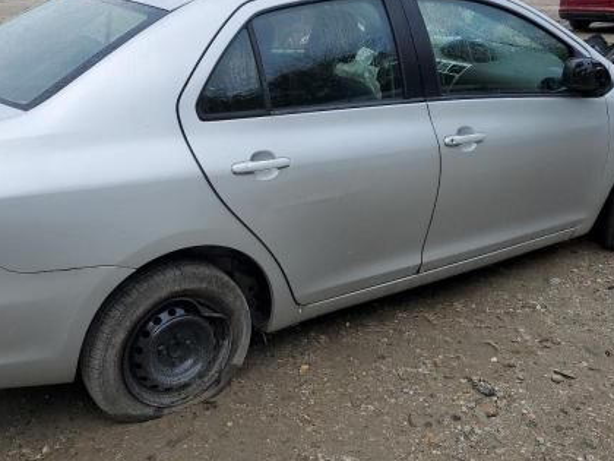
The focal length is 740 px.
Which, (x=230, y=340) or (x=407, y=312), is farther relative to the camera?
(x=407, y=312)

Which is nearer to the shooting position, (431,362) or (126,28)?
(126,28)

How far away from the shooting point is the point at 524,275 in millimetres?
4146

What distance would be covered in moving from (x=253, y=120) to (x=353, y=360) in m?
1.19

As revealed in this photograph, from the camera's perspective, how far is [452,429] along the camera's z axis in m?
2.87

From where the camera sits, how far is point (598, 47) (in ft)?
18.1

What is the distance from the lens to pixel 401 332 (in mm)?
3526

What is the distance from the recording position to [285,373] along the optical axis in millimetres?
3187

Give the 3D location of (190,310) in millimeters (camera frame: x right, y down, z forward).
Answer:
(-442, 305, 2808)

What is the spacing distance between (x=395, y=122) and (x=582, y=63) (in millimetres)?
1189

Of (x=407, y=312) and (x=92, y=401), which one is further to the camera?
(x=407, y=312)

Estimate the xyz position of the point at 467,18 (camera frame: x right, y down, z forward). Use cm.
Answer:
(74, -98, 348)

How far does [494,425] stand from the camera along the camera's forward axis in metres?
2.91

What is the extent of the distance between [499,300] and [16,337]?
2428 mm

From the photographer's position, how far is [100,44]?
266 cm

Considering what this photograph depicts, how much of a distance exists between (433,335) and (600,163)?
1.37m

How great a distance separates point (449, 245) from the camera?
3.50 metres

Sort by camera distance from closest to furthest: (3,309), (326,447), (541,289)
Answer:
(3,309)
(326,447)
(541,289)

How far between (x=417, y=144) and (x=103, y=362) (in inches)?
61.6

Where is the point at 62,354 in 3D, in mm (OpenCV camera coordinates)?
(-829, 421, 2477)

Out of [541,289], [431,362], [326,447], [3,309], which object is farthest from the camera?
[541,289]

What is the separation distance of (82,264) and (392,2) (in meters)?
1.77

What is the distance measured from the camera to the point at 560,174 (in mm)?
3828
